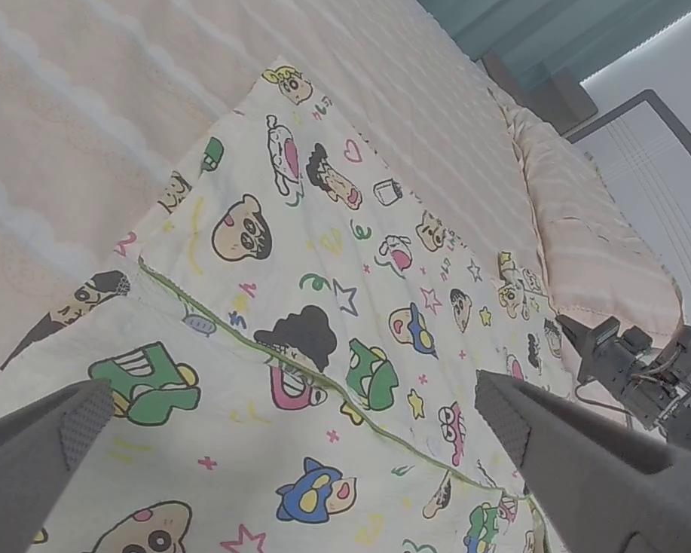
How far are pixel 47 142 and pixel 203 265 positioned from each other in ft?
0.35

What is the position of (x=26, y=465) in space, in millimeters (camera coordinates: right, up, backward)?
(-60, -41, -60)

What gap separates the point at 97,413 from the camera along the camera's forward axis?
93mm

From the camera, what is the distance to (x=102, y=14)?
19.3cm

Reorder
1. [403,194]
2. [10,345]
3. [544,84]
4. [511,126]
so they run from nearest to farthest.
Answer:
[10,345] → [403,194] → [511,126] → [544,84]

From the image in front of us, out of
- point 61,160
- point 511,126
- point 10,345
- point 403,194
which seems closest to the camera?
point 10,345

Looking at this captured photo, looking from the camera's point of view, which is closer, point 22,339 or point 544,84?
point 22,339

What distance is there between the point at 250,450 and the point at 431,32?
3.427ft

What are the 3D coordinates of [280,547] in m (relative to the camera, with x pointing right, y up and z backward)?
(-0.028, -0.138, -0.181)

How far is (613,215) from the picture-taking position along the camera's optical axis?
0.90 meters

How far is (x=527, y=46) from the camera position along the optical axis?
135.0cm

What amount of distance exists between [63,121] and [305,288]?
0.17 metres

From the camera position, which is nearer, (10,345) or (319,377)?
(10,345)

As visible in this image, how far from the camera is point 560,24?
1.25 meters

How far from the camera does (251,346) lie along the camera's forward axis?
0.697 feet

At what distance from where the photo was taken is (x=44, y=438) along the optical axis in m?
0.07

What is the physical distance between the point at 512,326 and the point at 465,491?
0.22m

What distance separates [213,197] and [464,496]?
0.973 ft

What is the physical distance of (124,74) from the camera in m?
0.20

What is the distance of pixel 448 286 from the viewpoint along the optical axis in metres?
0.39

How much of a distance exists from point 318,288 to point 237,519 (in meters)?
0.14

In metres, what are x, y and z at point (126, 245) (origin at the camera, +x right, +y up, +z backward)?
(-0.105, 0.012, -0.170)

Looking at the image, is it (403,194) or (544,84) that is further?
(544,84)
